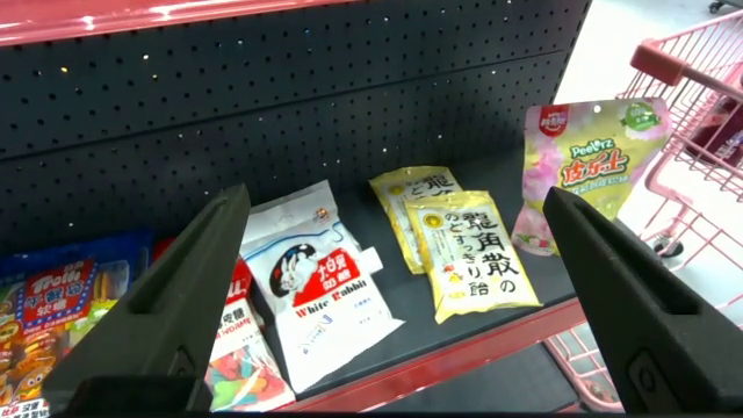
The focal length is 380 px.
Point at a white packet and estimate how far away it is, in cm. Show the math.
Pixel: (300, 251)
Edge pixels: (266, 204), (350, 359)
Size in the image = sqrt((350 - 266)^2 + (359 - 204)^2) = 176 px
Actual size ≈ 22.3 cm
Depth = focal length * actual size / size in the image = 380 * 22.3 / 176 = 48.1 cm
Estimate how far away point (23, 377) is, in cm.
37.7
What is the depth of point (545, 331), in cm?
48.5
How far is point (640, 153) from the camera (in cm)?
44.5
